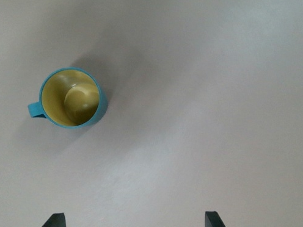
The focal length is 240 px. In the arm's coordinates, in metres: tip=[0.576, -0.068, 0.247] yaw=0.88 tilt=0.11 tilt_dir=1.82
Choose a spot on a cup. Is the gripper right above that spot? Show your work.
Cup: pixel (72, 97)
Going straight down, the gripper lands at: (134, 161)
Error right in the picture: about -0.100 m
Error up in the picture: about 0.110 m
Picture right, in the arm's axes = (cos(yaw), sin(yaw)) = (cos(0.88), sin(0.88)) = (0.637, 0.771)
Picture up, in the arm's axes = (-sin(yaw), cos(yaw)) = (-0.771, 0.637)
Move = error right * picture right + error up * picture up = -0.100 * (0.637, 0.771) + 0.110 * (-0.771, 0.637) = (-0.149, -0.007) m
Target = tip + move = (0.576, -0.068) + (-0.149, -0.007) = (0.427, -0.075) m
Distance to move = sqrt((-0.149)^2 + (-0.007)^2) = 0.149 m
Lined up (within 0.02 m)? 0.149 >= 0.02, so no
